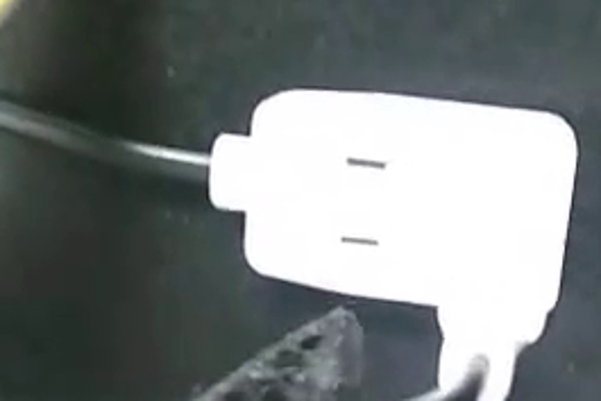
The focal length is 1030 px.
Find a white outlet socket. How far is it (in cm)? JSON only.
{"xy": [404, 202], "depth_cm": 15.4}
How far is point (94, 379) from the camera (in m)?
0.188
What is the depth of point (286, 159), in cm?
15.7
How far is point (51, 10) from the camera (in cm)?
17.3
